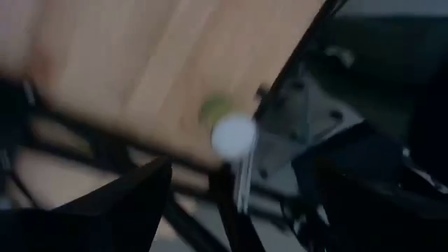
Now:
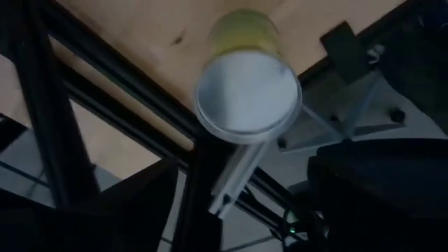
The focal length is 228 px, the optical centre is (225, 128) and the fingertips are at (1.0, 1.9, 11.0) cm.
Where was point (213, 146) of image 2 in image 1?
[222, 178]
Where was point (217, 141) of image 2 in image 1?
[222, 174]
